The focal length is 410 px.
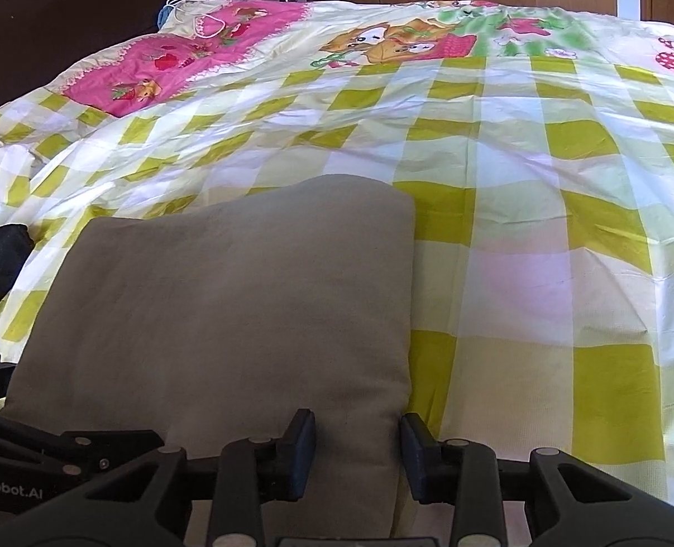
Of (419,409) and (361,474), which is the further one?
(419,409)

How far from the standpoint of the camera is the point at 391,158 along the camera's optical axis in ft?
0.969

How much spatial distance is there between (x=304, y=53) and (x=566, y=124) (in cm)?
56.0

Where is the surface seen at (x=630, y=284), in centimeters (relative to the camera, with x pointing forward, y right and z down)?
(17.0, 14.5, 0.1)

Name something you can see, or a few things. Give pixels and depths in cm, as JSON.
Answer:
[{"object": "glossy yellow-green-and-white checked bedsheet", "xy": [546, 206], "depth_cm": 22.1}]

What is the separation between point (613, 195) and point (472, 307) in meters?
0.138

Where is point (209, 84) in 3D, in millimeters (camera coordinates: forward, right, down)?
(664, -225, -339)

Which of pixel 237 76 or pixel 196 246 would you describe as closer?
pixel 196 246

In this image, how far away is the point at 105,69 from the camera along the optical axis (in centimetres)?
73.4

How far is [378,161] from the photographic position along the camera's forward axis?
29.6cm

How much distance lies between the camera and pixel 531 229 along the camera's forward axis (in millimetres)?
211

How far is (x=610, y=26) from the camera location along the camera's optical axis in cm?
58.2

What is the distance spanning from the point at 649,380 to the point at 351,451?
12.5cm

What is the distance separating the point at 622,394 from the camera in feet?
0.440

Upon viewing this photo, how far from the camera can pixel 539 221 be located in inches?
8.38

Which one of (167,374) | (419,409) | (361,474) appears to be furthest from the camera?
(167,374)

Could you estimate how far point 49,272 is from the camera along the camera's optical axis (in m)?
0.337

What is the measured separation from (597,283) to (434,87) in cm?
30.7
